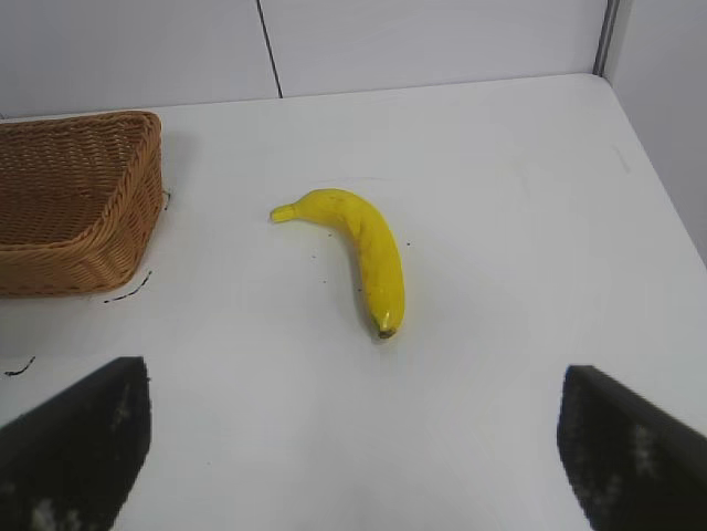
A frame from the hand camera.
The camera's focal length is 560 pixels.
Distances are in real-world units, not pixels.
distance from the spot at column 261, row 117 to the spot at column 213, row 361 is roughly 14.0in
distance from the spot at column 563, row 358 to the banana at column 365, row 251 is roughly 6.8in
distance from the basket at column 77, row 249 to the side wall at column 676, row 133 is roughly 25.7in
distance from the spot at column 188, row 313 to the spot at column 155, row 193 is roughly 5.2in
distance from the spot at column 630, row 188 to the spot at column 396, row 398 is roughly 12.2in
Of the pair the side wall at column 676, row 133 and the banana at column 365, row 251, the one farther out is the side wall.
